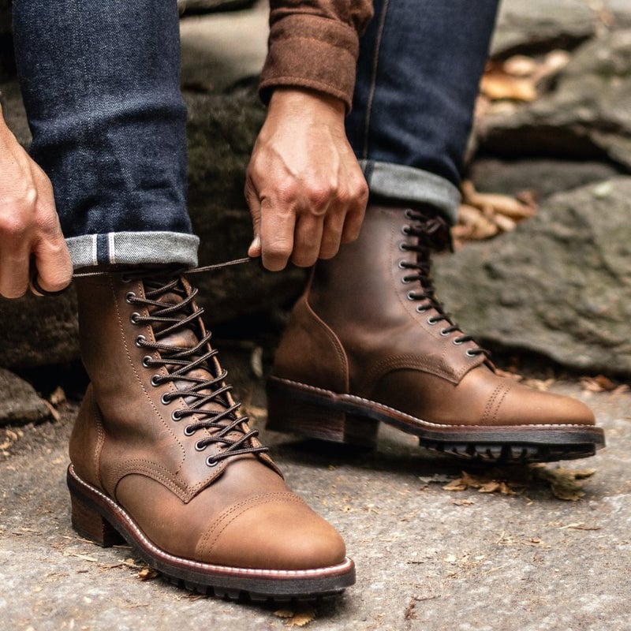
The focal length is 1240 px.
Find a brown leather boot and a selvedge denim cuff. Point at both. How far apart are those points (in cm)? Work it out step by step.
Brown leather boot: at (407, 360), depth ≈ 117.0 cm
Selvedge denim cuff: at (133, 249), depth ≈ 100.2 cm
Gap across the image ≈ 25.3 cm
Depth gap = 117.0 − 100.2 = 16.8 cm
Total distance = √(gap across the image² + depth gap²) = √(25.3² + 16.8²) = 30.4 cm
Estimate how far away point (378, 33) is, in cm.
121.5
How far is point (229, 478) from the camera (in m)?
0.978
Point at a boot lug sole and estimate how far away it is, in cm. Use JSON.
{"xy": [430, 434], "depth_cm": 115.6}
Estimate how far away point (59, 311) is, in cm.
131.0
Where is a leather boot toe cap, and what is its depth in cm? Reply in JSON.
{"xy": [272, 538], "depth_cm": 92.7}
